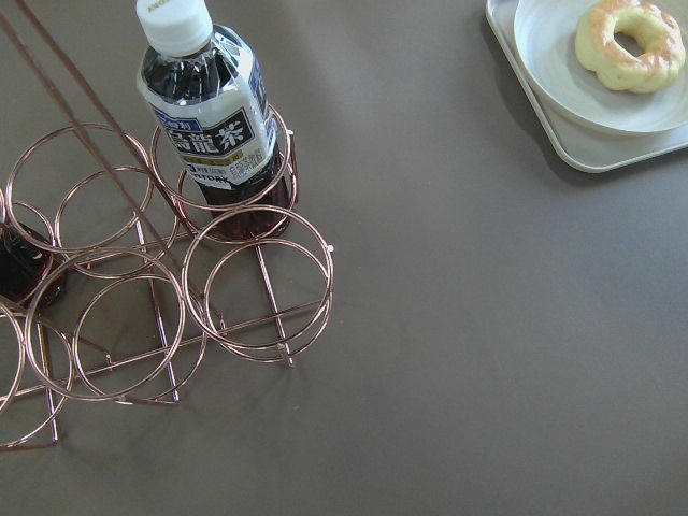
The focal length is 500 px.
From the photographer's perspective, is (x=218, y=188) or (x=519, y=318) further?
(x=519, y=318)

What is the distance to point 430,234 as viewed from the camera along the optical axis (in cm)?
42.3

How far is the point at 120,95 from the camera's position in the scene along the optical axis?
45.5 cm

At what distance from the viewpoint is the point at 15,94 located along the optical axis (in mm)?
451

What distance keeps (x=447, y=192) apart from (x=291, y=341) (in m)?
0.185

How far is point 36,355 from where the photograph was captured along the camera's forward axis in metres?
0.377

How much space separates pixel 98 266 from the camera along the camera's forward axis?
40.3 cm

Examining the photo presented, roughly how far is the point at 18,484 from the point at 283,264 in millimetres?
243

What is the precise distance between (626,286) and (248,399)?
319 mm

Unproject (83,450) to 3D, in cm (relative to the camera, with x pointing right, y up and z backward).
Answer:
(-18.7, -13.6, -35.7)

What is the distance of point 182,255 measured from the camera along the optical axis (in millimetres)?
408

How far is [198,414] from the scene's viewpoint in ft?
1.209

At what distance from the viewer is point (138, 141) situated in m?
0.440

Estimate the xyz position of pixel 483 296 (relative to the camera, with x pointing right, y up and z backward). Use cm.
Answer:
(11.3, -2.9, -40.7)

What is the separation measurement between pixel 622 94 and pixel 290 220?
1.102 ft

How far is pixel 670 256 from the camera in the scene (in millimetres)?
426

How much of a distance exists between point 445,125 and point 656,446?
31.2 centimetres

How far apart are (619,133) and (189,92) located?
376mm

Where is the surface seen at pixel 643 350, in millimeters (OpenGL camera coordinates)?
(238, -72, -398)

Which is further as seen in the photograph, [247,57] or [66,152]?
[66,152]

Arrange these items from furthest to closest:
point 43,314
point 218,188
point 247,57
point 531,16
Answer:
point 531,16 → point 43,314 → point 218,188 → point 247,57

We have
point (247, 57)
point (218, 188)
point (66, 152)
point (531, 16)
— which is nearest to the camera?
point (247, 57)

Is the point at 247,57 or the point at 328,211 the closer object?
the point at 247,57
